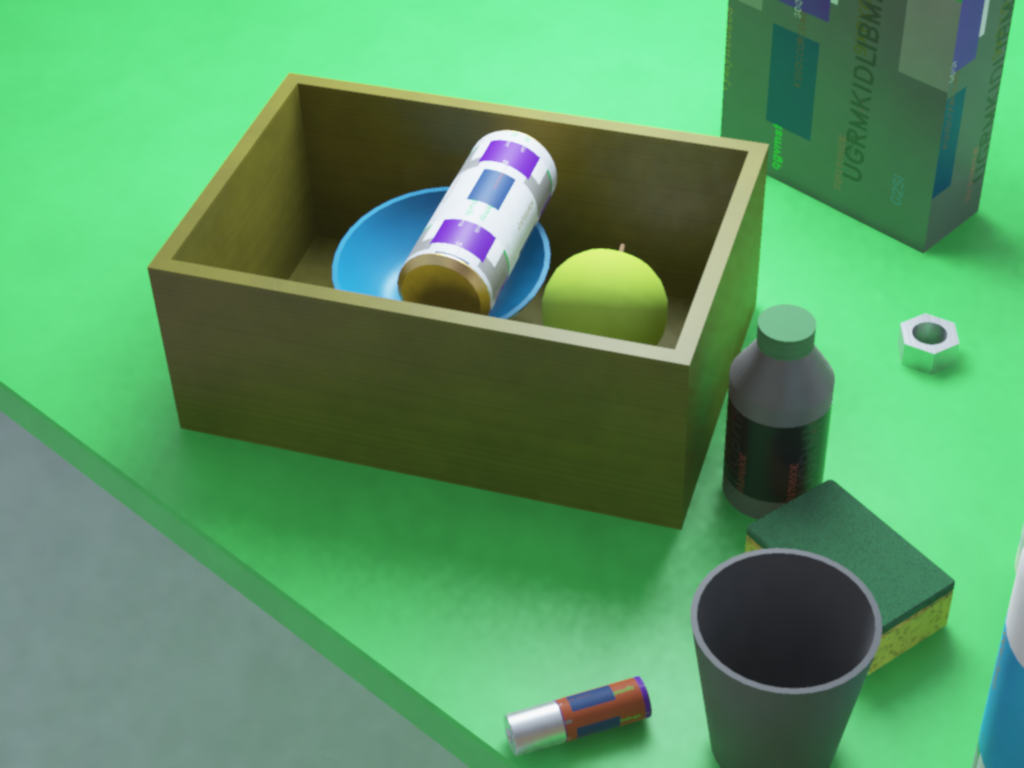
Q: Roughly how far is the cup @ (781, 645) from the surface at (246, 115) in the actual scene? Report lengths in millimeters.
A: 618
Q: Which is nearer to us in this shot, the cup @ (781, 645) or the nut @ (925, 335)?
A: cup
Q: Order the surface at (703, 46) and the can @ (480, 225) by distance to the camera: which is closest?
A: can @ (480, 225)
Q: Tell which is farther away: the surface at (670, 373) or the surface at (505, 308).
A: surface at (505, 308)
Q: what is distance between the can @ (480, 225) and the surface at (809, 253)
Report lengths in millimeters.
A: 278
